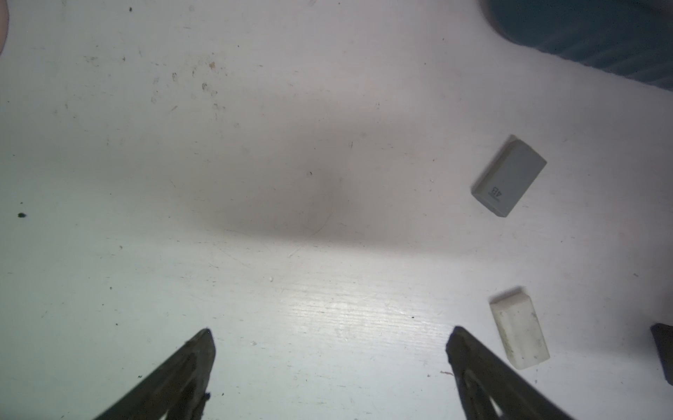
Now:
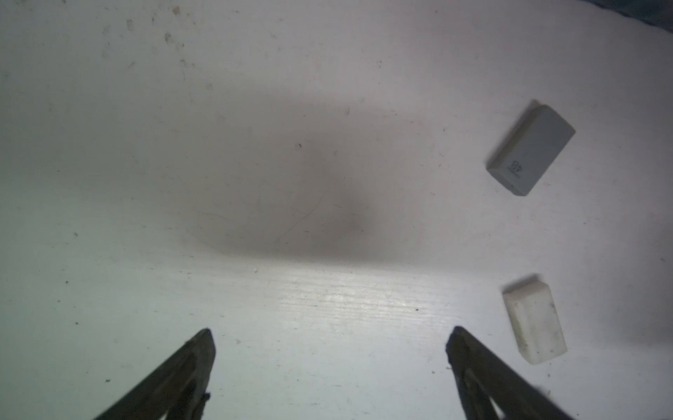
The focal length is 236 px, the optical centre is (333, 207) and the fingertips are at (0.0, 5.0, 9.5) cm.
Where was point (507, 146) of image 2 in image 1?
[488, 174]
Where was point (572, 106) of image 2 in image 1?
[544, 141]
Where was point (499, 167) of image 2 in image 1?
[481, 192]
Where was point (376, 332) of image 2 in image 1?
[376, 337]
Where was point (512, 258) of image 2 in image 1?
[497, 272]
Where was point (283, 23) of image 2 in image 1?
[298, 74]
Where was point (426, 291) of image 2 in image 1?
[421, 301]
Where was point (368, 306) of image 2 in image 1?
[369, 314]
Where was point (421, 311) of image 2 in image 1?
[417, 319]
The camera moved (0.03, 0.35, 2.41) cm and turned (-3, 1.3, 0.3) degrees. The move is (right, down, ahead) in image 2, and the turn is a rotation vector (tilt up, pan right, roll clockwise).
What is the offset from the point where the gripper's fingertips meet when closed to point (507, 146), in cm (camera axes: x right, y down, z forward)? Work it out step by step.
Same point in image 1: (488, 174)
Lens distortion: small
With the camera's turn undone = (488, 174) rotated by (3, -1.3, -0.3) degrees = (482, 161)
Disparity in x = 482 - 507 = -25 px
Pixels from centre = 482 - 333 = 149 px
Depth = (focal length * move right - pixels from centre * move ahead) / disparity = (236 * 0.03 - 149 * 2.41) / (-25) = (7.08 - 359.09) / (-25) = -352.01 / (-25) = 14.1 cm
Right of the camera ≈ 10.4 cm
Down from the camera ≈ -3.4 cm
Offset = (right, down, depth) - fingertips = (10.4, -3.4, 14.1) - (0.0, 5.0, 9.5) = (10.4, -8.4, 4.6) cm
Is that point where the fingertips would close? no
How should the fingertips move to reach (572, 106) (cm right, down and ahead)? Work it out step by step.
Same point in image 1: (544, 141)
Lens distortion: small
With the camera's turn undone = (544, 141) rotated by (3, -1.3, -0.3) degrees = (537, 128)
Disparity in x = 537 - 572 = -35 px
Pixels from centre = 537 - 333 = 204 px
Depth = (focal length * move right - pixels from centre * move ahead) / disparity = (236 * 0.03 - 204 * 2.41) / (-35) = (7.08 - 491.64) / (-35) = -484.56 / (-35) = 13.8 cm
Right of the camera ≈ 14.1 cm
Down from the camera ≈ -5.5 cm
Offset = (right, down, depth) - fingertips = (14.1, -5.5, 13.8) - (0.0, 5.0, 9.5) = (14.1, -10.5, 4.3) cm
Is that point where the fingertips would close? no
